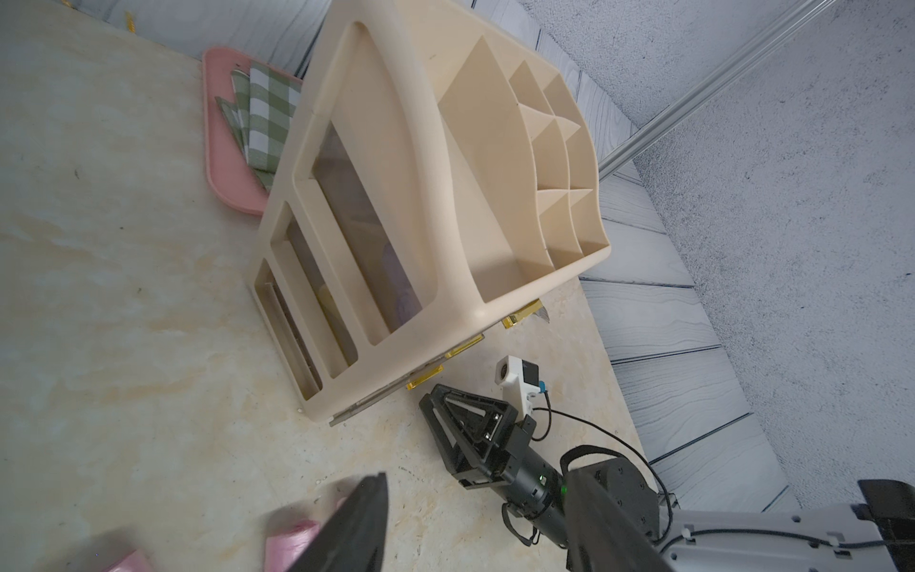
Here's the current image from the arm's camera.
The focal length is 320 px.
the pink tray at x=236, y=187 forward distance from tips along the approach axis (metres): 0.293
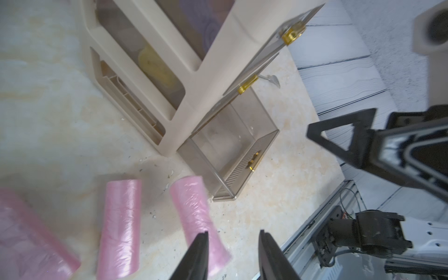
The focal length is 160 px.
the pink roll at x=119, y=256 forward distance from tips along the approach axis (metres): 0.040
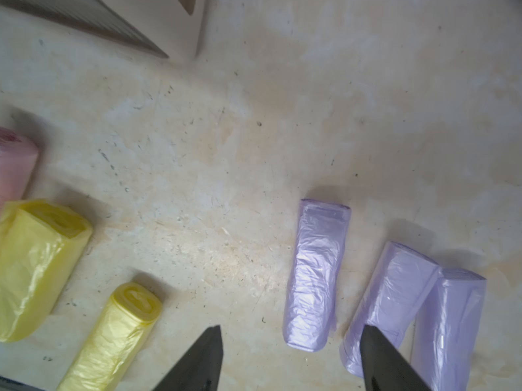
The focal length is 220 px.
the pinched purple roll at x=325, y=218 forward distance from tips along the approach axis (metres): 0.069
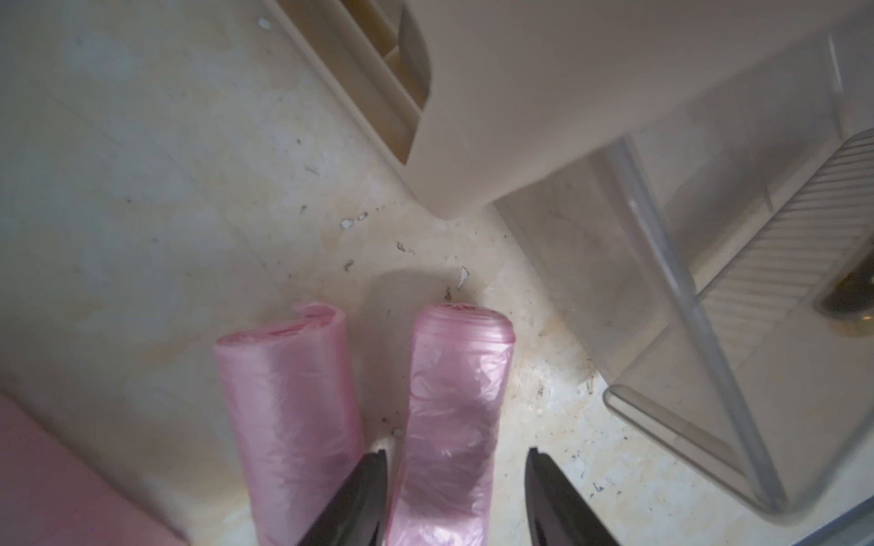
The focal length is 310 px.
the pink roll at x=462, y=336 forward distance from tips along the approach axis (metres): 0.016
